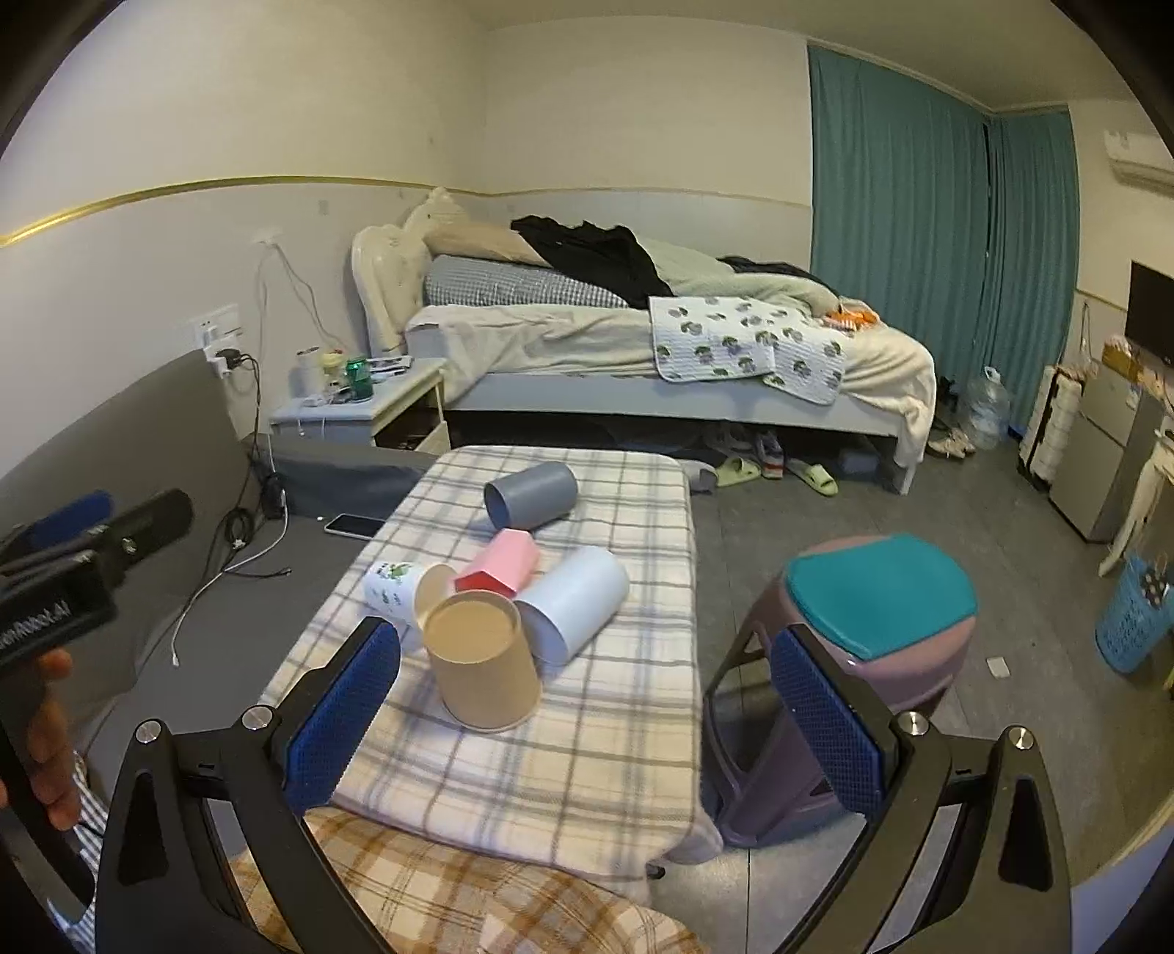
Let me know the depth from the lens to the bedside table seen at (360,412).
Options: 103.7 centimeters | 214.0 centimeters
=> 103.7 centimeters
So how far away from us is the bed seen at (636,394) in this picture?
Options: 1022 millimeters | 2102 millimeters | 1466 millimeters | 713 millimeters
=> 1466 millimeters
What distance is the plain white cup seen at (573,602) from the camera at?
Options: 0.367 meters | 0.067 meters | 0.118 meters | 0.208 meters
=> 0.367 meters
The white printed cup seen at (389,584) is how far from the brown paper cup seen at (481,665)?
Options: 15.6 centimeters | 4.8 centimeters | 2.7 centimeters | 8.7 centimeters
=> 15.6 centimeters
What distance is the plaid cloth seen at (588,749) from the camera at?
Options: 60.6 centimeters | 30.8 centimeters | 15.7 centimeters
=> 30.8 centimeters
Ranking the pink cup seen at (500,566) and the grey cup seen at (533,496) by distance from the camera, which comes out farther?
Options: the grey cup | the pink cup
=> the grey cup
